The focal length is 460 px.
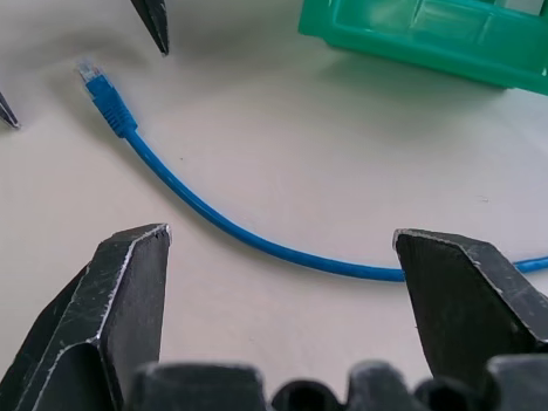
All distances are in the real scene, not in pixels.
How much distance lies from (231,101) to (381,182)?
0.076 meters

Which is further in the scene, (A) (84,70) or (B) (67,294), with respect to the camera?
(A) (84,70)

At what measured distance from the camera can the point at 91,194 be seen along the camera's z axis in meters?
0.179

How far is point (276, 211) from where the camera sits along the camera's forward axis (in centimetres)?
18.4

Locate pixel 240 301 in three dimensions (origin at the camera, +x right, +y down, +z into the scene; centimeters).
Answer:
(-1.2, 3.5, 16.4)

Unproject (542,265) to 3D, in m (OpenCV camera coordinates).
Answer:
(0.104, 0.023, 0.180)

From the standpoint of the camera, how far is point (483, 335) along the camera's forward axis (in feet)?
0.228

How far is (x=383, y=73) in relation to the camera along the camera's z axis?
0.750ft

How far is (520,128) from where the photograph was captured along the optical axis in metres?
0.216

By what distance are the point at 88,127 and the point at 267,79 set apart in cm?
8.4

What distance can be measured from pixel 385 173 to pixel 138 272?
14.4cm

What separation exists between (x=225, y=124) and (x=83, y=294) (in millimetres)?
147

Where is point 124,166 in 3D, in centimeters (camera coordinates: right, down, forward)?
(-6.2, -1.6, 18.9)

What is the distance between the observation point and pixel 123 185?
184 millimetres

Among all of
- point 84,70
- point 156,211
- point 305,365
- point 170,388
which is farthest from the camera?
point 84,70

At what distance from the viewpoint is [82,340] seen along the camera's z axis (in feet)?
0.188

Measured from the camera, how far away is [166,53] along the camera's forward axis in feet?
0.707

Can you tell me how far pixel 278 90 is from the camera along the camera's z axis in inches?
8.51

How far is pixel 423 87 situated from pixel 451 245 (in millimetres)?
164

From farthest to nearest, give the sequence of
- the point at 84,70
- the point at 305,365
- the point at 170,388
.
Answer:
the point at 84,70 → the point at 305,365 → the point at 170,388

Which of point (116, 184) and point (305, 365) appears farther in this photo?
point (116, 184)

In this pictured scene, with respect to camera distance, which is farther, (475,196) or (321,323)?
(475,196)

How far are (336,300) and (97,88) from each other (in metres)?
0.135
